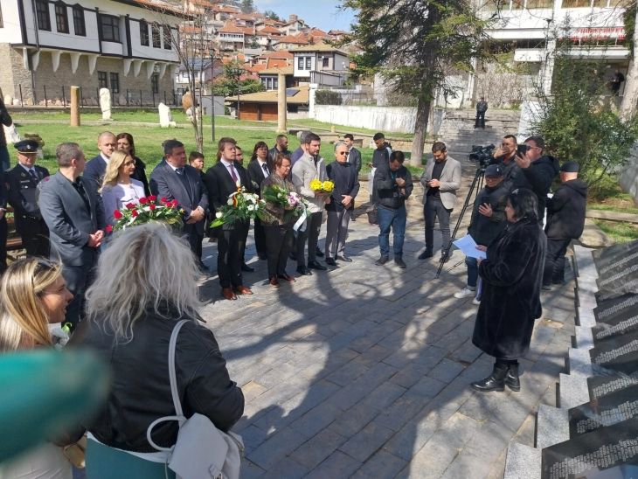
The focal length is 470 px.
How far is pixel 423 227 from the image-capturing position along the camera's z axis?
1029 centimetres

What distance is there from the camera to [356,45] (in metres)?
17.5

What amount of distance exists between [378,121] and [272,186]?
28691mm

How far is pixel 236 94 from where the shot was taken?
158 feet

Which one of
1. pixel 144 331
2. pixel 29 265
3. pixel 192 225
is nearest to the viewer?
pixel 144 331

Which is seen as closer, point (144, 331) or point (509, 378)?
point (144, 331)

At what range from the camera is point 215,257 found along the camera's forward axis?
7645mm

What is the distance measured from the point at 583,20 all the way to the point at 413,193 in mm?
20509

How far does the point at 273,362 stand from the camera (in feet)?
15.5

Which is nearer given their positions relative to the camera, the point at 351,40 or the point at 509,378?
the point at 509,378

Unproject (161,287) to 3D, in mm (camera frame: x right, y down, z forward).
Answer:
(-629, 190, 1883)

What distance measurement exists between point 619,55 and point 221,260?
33.7 m

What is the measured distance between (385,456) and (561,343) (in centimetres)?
285

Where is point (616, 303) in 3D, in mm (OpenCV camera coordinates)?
(3536, 763, 5609)

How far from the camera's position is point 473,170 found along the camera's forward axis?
17234 mm

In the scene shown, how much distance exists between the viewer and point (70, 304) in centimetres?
462

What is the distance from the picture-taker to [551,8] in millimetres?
30312

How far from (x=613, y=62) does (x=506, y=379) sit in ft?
115

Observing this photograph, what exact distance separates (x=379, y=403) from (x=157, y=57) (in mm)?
40663

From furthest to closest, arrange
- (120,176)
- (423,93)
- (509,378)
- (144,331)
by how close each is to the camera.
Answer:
(423,93), (120,176), (509,378), (144,331)

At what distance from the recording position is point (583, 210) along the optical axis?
6.29 meters

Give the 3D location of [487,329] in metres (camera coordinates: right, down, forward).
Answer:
(1.46, 0.78, 4.09)

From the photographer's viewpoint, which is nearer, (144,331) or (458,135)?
(144,331)
